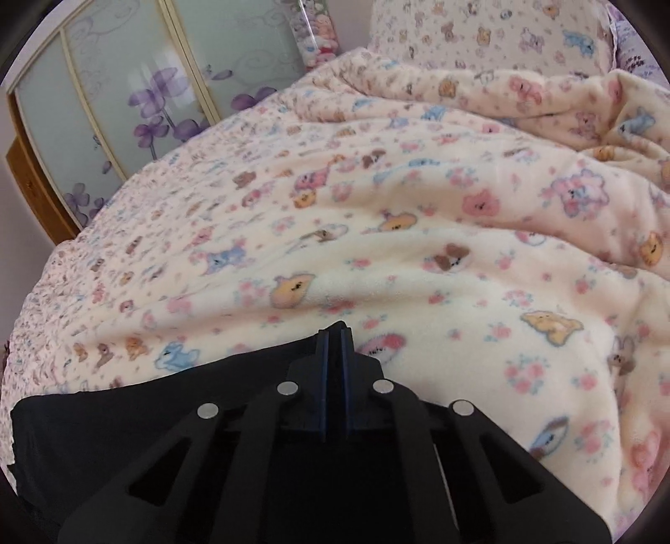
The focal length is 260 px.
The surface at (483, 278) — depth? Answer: 12.3 cm.
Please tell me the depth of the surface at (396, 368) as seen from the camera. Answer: 11.1 cm.
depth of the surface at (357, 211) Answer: 18.4 cm.
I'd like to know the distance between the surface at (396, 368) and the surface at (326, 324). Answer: 4.5 cm.
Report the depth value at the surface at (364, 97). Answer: 38.9 cm.
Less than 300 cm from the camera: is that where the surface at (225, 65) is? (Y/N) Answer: Y.
